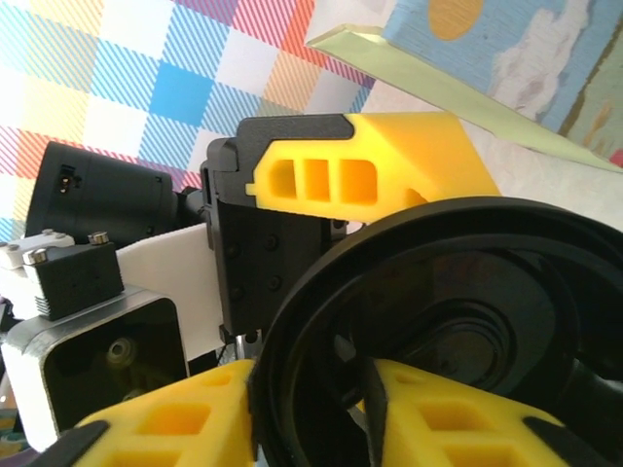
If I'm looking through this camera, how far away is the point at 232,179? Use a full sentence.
From the lens, the point at 232,179 is about 11.8cm away.
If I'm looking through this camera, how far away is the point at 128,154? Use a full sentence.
From the lens, the point at 128,154 is about 66.4cm away.
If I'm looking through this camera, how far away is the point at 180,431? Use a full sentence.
From the lens, the point at 180,431 is about 7.1cm away.
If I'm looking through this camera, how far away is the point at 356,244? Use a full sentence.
From the lens, the point at 356,244 is about 7.5cm away.
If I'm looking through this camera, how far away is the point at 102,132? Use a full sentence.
From the lens, the point at 102,132 is about 63.2cm away.
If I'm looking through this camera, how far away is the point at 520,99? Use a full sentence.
From the lens, the point at 520,99 is about 22.6cm away.
